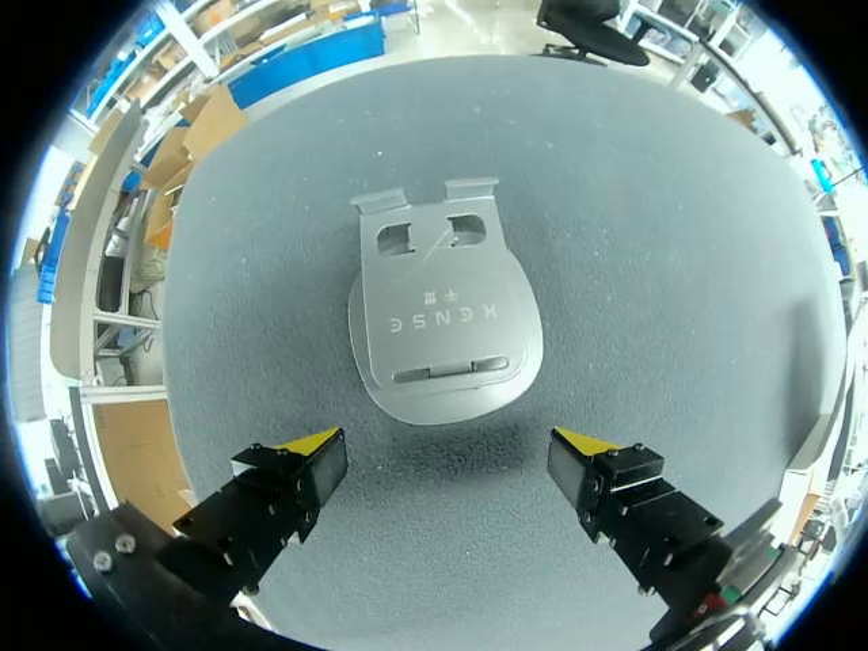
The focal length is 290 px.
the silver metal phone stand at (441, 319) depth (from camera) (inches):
4.2
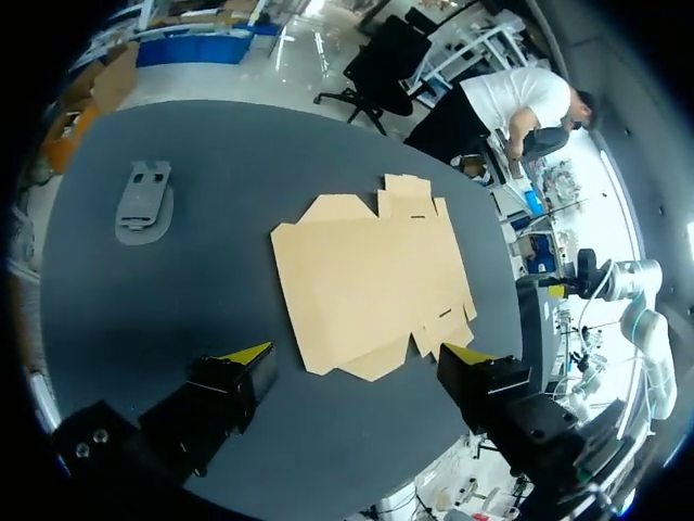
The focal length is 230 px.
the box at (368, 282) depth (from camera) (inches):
12.8
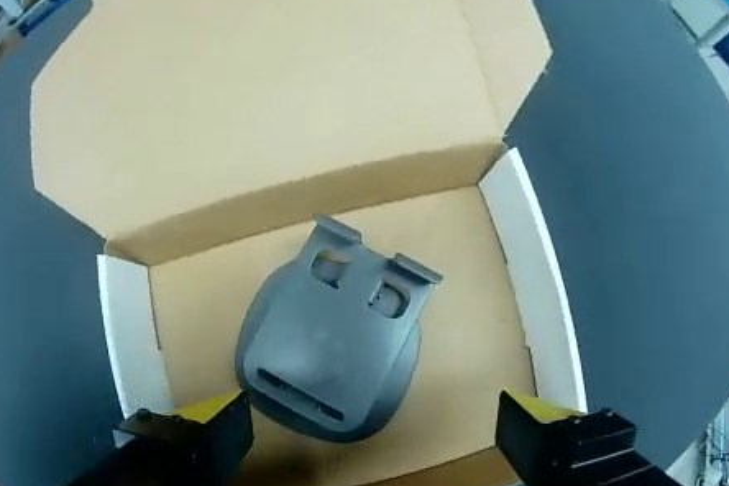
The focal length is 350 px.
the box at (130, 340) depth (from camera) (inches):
5.2
